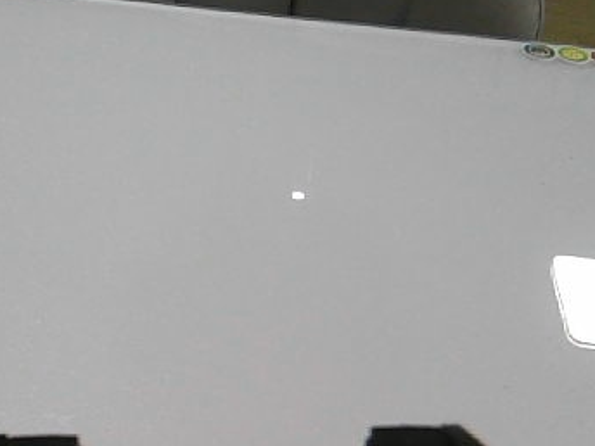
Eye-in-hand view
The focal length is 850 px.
Prompt: Estimate how far from the lens the point at column 272, row 296 is. Reply in plain English.
Response: It's 492 mm away.

Prompt: What depth does the camera see the point at column 47, row 445 at? Reply in plain English.
Response: Depth: 103 mm.

Prompt: closest to cam between the point at column 543, row 393 and the point at column 388, row 197? Reply in plain English.
Response: The point at column 543, row 393.

Prompt: Could you tell me how far apart the point at column 543, row 393 and the point at column 230, row 199 really are? Reply in plain English.
Response: Around 223 mm, point to point.

